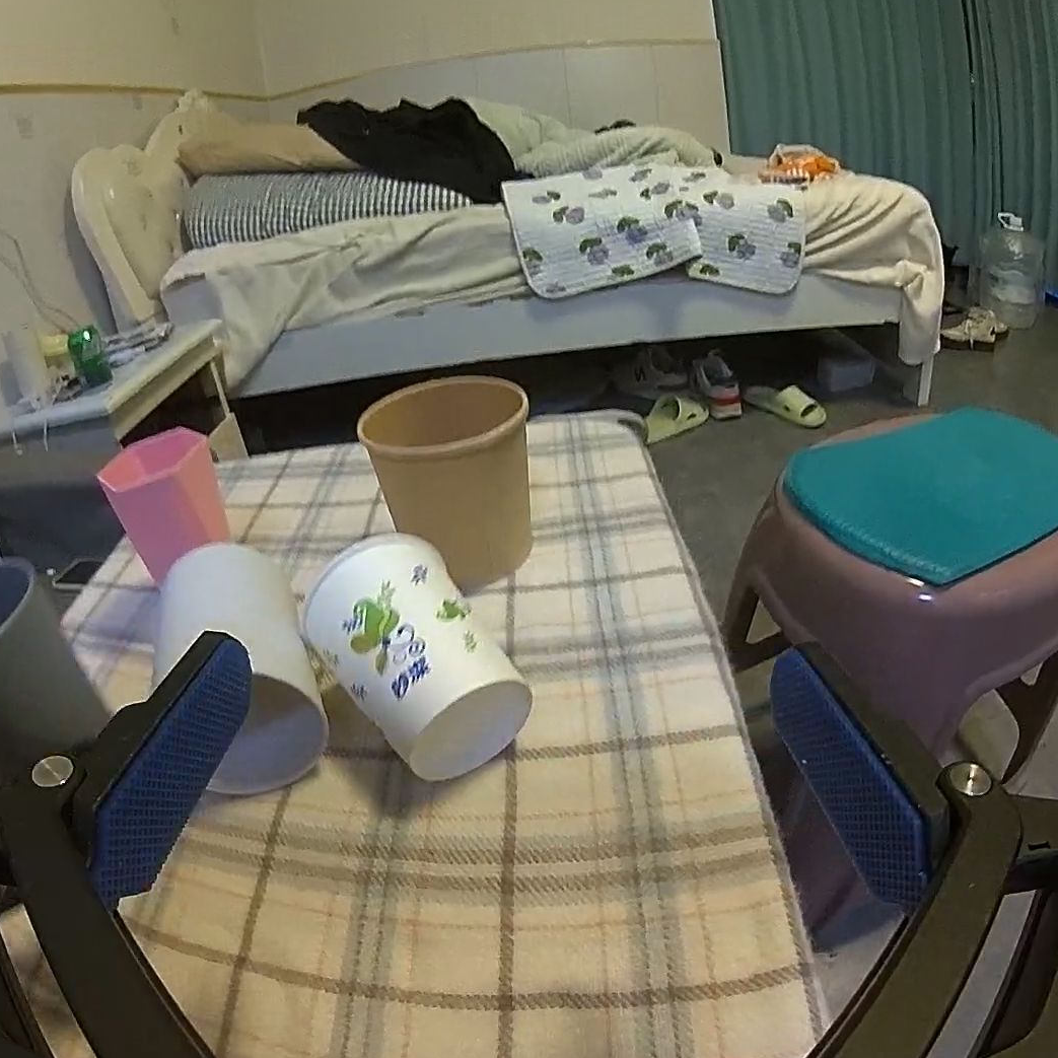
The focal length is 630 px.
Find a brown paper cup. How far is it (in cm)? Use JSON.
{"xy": [449, 479], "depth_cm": 29.1}
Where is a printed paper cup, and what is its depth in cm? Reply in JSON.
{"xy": [414, 661], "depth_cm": 20.4}
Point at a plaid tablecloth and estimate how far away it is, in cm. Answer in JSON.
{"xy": [465, 895], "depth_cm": 17.3}
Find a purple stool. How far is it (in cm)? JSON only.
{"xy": [907, 634], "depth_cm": 33.0}
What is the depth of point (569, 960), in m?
0.147
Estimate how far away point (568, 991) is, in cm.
13.7
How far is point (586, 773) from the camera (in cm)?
21.4
